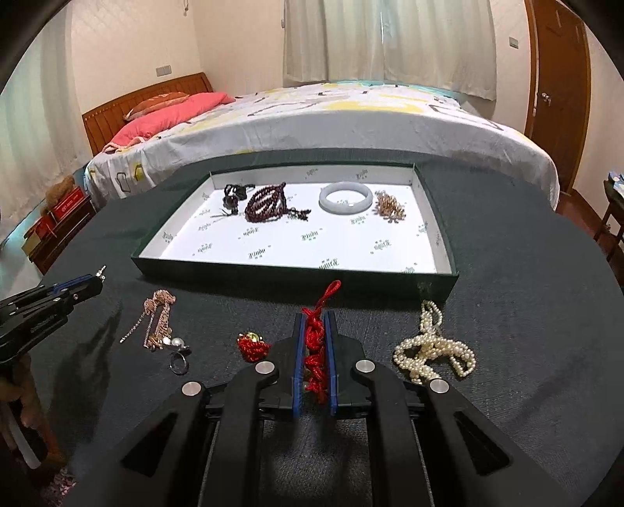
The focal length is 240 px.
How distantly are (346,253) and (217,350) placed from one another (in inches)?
5.72

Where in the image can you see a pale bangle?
[345, 197]

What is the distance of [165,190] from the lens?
0.444 metres

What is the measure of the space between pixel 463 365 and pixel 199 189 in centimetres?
39.5

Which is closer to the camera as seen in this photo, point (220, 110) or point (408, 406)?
point (408, 406)

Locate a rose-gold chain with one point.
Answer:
(157, 319)

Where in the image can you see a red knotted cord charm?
[315,343]

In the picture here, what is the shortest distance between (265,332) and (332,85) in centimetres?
164.5

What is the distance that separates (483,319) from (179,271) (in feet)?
0.915

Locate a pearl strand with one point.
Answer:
[433, 349]

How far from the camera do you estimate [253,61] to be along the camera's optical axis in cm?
146.0

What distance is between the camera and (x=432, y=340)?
0.447 feet

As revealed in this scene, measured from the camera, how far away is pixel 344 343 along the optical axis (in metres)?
0.091

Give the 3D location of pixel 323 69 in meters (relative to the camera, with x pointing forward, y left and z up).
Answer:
(1.393, -0.063, 1.460)

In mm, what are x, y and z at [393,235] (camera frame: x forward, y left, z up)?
(240, -82, 26)

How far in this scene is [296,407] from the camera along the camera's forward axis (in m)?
0.061

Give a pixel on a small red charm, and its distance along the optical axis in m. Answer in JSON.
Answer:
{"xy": [251, 344], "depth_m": 0.157}

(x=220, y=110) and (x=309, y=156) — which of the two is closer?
(x=309, y=156)

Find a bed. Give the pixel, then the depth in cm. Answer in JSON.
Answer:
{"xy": [351, 116], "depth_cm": 45.8}

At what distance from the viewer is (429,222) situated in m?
0.230

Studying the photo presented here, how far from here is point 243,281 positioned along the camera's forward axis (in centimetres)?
19.7

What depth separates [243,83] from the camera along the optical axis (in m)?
1.628

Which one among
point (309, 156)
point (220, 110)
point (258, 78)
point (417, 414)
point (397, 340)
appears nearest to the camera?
point (417, 414)
